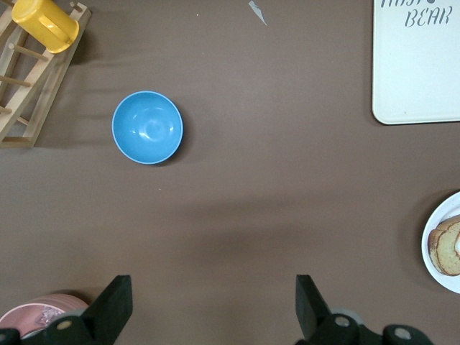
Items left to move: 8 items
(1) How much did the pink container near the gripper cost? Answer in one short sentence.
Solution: I can't tell its price from the photo.
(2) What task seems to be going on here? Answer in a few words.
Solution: Possibly moving or arranging kitchen items
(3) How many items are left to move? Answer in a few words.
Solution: 8 items
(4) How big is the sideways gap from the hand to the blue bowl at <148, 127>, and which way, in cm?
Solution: 15.7 cm to the left
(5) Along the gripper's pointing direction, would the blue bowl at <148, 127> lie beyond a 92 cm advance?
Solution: no
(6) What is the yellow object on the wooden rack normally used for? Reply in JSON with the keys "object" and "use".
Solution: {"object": "yellow mug", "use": "holding drinks"}
